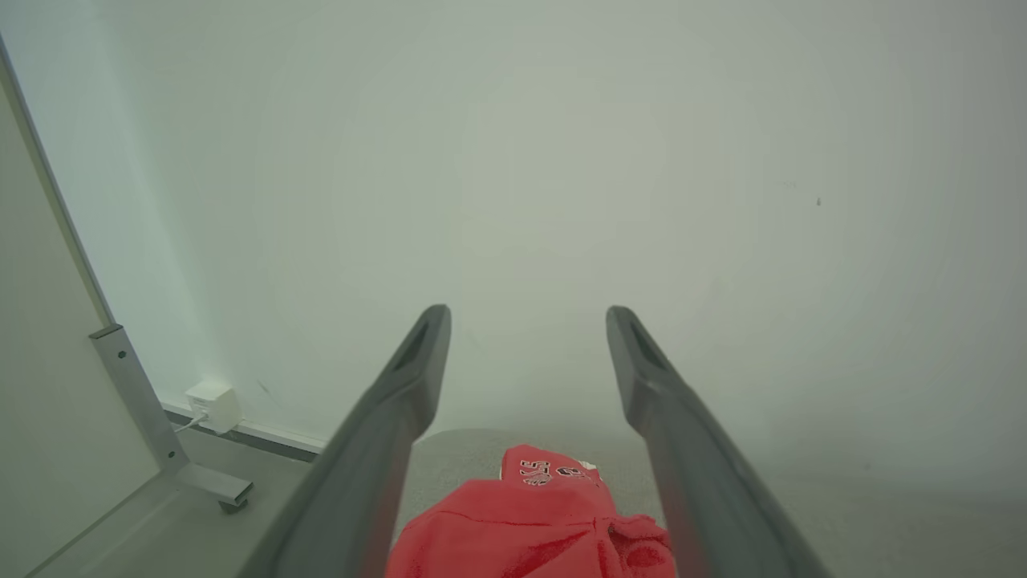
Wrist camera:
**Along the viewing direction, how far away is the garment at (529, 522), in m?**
0.202 metres

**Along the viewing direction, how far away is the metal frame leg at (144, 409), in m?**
0.667 metres

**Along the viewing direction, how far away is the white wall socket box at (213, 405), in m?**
0.785 metres

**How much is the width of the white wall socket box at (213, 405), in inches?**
3.8 inches

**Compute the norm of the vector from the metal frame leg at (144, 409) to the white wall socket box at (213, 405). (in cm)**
12.6 centimetres

